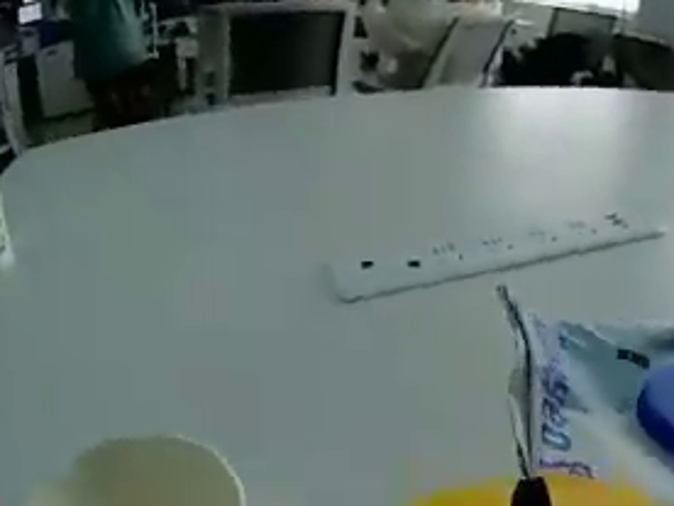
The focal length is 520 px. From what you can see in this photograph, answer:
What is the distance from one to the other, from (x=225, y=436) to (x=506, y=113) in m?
0.67

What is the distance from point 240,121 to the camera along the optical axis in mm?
762

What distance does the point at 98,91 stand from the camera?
2.36 metres

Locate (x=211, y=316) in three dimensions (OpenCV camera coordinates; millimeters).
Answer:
(-85, 40, 334)

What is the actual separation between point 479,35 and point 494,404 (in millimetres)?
1798

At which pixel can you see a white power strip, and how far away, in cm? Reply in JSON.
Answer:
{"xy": [496, 253], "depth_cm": 37.7}

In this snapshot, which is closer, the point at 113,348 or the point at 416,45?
the point at 113,348

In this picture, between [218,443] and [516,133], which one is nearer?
[218,443]

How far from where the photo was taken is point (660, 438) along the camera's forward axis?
0.13 meters

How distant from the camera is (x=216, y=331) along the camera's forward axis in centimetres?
32.0

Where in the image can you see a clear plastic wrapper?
(579, 372)

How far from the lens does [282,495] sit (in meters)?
0.21

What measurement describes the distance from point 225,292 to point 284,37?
1348mm

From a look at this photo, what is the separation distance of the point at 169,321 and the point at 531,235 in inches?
11.22

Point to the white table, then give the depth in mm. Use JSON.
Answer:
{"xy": [242, 206], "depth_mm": 482}

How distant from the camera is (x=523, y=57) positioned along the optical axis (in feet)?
7.90

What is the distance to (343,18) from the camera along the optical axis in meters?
1.50

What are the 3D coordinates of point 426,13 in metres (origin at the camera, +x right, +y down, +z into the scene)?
(0.261, -0.822, 1.635)

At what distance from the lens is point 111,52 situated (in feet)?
7.11

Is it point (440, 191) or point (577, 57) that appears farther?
point (577, 57)
